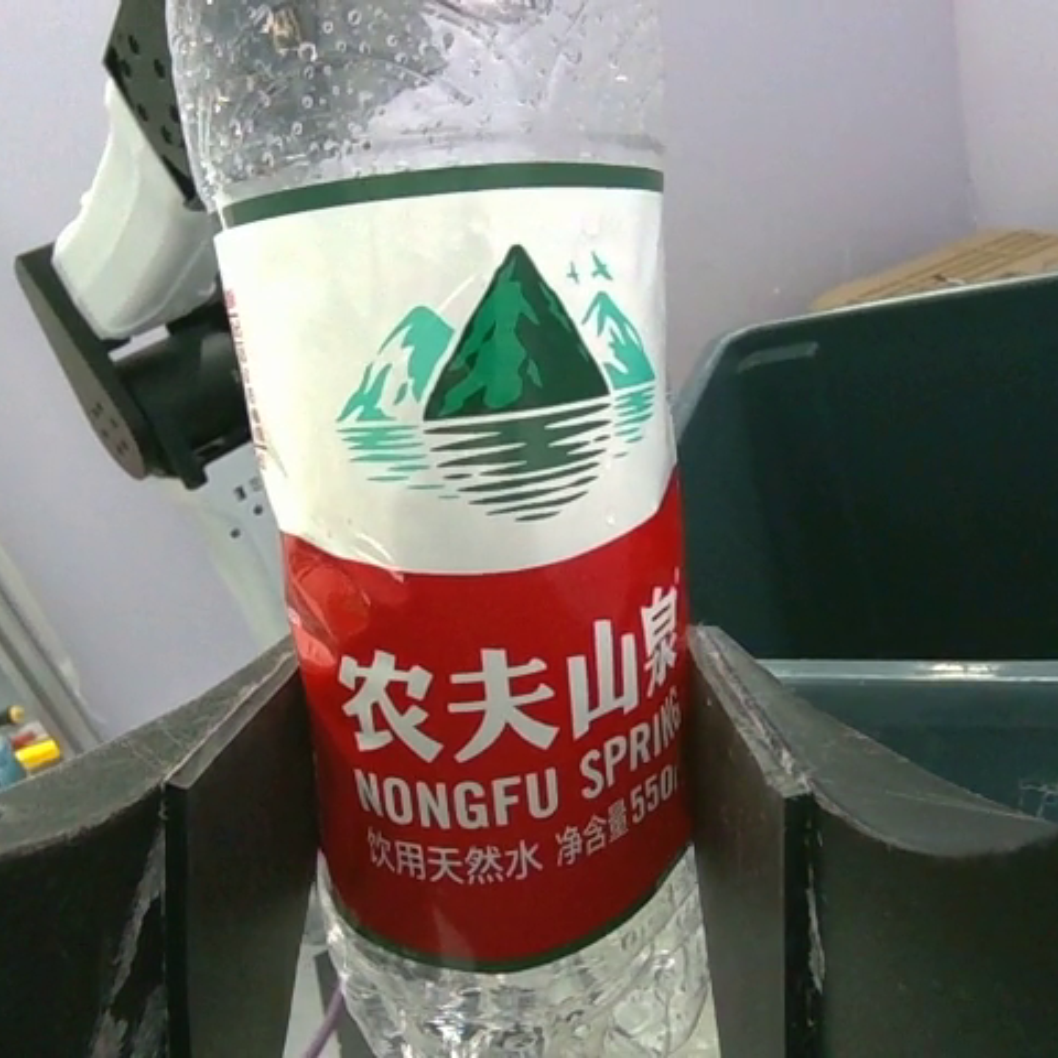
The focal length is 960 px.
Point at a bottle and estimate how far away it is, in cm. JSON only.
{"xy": [422, 133], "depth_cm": 9.6}
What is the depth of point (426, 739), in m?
0.110
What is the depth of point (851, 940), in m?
0.065
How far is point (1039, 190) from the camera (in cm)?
91.0
